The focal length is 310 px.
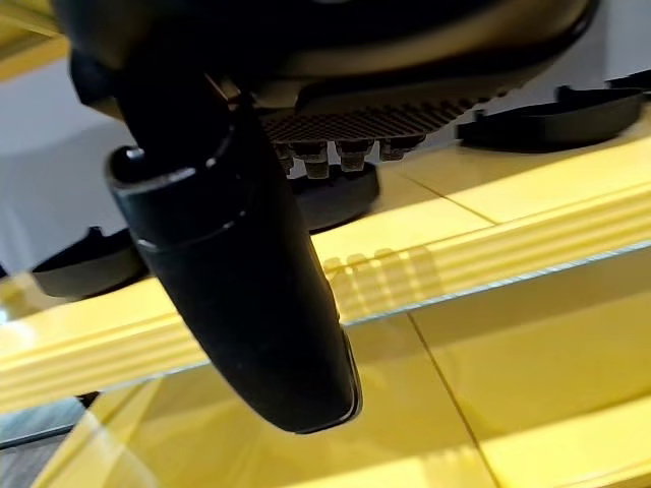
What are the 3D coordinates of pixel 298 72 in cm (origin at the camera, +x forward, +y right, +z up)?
(5.3, -0.5, 3.1)

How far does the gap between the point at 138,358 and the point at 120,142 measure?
0.562 meters

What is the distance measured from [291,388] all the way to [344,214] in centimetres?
23.7

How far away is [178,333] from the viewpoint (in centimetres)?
23.0

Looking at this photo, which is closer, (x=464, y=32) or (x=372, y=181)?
(x=464, y=32)

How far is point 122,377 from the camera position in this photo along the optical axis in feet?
0.784

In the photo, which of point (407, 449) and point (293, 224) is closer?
point (293, 224)

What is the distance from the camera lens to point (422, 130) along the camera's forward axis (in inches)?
3.09

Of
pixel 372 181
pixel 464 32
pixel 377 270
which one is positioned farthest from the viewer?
pixel 372 181

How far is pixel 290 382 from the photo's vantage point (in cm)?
7.7

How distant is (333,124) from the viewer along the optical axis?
74 mm

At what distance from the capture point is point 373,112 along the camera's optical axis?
0.223 ft

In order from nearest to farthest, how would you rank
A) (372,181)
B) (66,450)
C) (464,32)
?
(464,32) → (372,181) → (66,450)

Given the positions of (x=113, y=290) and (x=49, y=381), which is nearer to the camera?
(x=49, y=381)

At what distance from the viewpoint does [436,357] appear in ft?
1.443

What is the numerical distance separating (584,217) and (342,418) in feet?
0.735

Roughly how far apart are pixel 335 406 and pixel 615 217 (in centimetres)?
24.6

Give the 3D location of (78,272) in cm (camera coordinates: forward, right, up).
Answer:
(30.4, -24.6, -2.2)

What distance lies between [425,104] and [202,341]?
7.4cm

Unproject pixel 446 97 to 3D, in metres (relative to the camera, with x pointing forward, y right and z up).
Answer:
(0.061, 0.024, 0.031)

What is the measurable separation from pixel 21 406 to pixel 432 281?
342 mm

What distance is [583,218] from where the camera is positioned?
0.211 m

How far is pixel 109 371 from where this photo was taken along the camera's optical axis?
23.7cm
